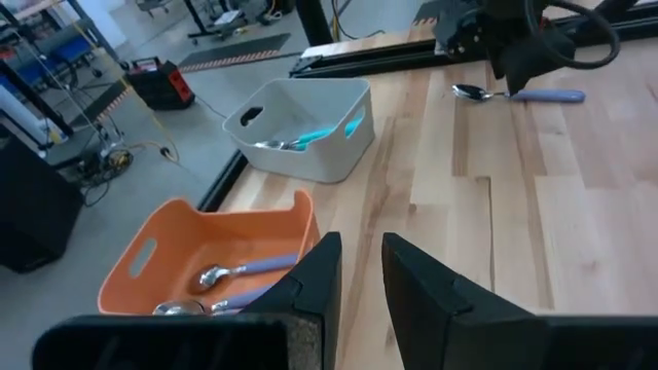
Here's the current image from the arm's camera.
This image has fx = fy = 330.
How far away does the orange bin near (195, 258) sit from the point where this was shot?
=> 41.2 centimetres.
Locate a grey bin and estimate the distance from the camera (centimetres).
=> (308, 128), 55.4 centimetres
